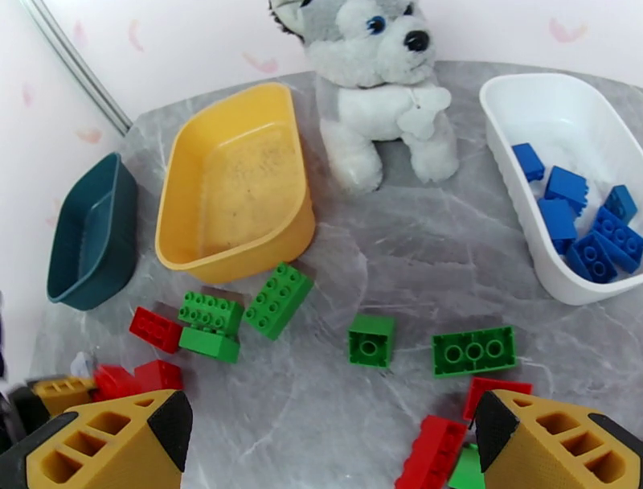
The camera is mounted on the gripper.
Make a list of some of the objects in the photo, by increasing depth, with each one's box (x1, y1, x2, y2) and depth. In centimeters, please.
- green toy brick: [448, 444, 485, 489], 17.2 cm
- red toy brick: [395, 416, 467, 489], 17.9 cm
- husky plush toy: [270, 0, 459, 193], 21.1 cm
- green toy brick: [432, 326, 517, 378], 21.8 cm
- blue toy brick: [566, 232, 617, 284], 22.0 cm
- blue toy brick: [538, 199, 578, 255], 23.4 cm
- blue toy brick: [544, 166, 588, 216], 24.5 cm
- green toy brick: [348, 314, 395, 368], 24.7 cm
- green toy brick: [179, 327, 240, 364], 26.9 cm
- red toy brick: [134, 360, 183, 392], 27.0 cm
- blue toy brick: [512, 143, 545, 182], 27.9 cm
- green toy brick: [244, 263, 313, 340], 28.9 cm
- white plastic bin: [480, 73, 643, 305], 30.3 cm
- red toy brick: [129, 307, 182, 354], 30.4 cm
- green toy brick: [178, 291, 244, 336], 30.4 cm
- yellow plastic bin: [156, 83, 315, 283], 38.2 cm
- teal plastic bin: [47, 153, 137, 310], 43.5 cm

